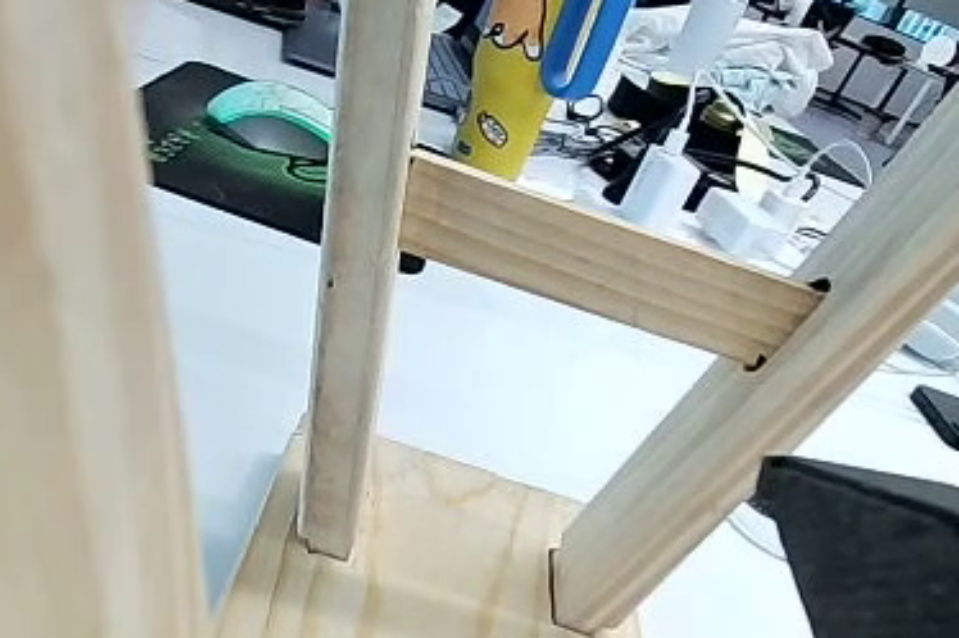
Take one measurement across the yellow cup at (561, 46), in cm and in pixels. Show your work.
Real size ~ 9.4 cm
Edges: (488, 22), (607, 61)
Size in pixels = sqrt((607 - 488)**2 + (61 - 22)**2) = 125 px
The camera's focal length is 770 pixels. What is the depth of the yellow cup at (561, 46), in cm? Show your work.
Distance = focal length * real size / size in pixels = 770 * 9.4 / 125 = 57.9 cm
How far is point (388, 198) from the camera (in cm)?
15.1
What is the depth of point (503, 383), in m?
0.36
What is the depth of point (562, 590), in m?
0.25
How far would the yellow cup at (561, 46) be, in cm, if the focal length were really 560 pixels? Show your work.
Distance = focal length * real size / size in pixels = 560 * 9.4 / 125 = 42.1 cm
